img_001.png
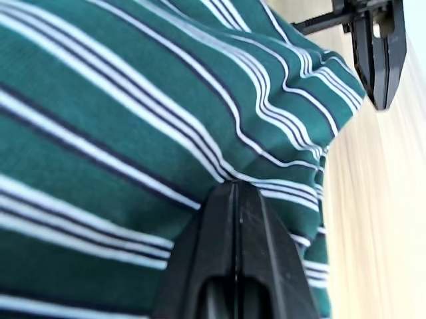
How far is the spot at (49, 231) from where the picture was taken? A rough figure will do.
6 centimetres

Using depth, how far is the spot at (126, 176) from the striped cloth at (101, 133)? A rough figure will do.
2 centimetres

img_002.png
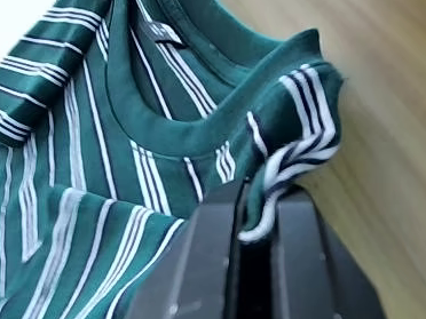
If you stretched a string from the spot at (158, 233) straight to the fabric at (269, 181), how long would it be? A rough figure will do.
5 centimetres

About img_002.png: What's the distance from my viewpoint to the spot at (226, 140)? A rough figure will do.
11 centimetres

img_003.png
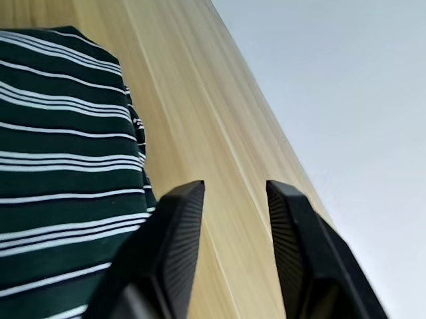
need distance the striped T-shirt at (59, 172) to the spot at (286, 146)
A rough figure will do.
59 centimetres

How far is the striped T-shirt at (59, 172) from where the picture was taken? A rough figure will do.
14 centimetres

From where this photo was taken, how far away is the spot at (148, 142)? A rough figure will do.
24 centimetres

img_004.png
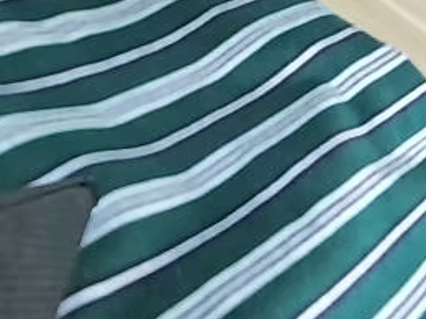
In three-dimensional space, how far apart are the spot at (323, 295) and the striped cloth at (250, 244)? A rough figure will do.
3 centimetres

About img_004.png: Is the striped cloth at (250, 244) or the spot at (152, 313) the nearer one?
the spot at (152, 313)

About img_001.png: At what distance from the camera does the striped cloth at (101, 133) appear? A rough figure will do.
7 centimetres

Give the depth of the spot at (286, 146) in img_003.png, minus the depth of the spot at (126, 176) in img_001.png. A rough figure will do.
56 centimetres

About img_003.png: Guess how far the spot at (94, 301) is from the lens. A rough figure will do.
5 centimetres

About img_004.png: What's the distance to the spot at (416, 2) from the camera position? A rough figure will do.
36 centimetres

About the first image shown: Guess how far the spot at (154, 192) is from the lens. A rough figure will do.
8 centimetres

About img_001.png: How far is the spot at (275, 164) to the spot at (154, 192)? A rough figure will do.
6 centimetres

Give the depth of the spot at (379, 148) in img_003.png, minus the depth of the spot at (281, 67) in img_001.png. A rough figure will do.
41 centimetres

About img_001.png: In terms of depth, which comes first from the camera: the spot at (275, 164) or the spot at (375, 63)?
the spot at (275, 164)

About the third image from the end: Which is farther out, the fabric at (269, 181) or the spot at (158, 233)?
the spot at (158, 233)

